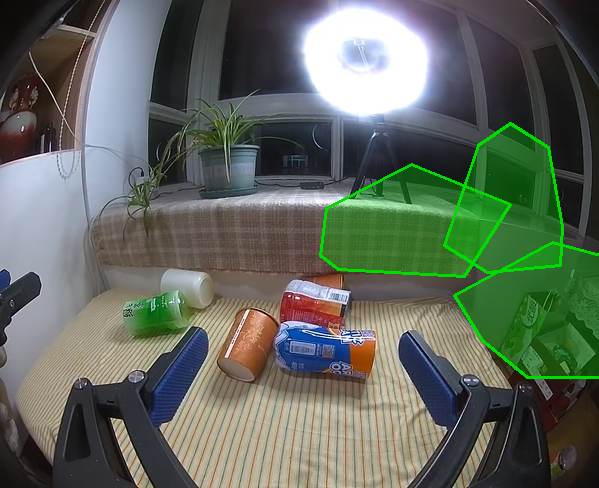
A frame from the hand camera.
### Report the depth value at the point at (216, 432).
19.3 cm.

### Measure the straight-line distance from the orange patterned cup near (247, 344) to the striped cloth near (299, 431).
12.4 cm or so.

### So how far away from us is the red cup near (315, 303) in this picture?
32.2 cm from the camera.

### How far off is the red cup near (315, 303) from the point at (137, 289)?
They're about 46.6 cm apart.

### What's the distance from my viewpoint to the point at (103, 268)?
Its depth is about 46.2 cm.

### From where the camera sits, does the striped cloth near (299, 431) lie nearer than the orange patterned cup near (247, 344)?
Yes

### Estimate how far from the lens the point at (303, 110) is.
Looks like 95.1 cm.

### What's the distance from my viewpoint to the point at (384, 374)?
The camera is 27.3 cm from the point at (384, 374).

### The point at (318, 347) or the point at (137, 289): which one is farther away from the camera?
The point at (137, 289) lies farther out.

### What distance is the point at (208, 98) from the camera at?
Looks like 91.2 cm.

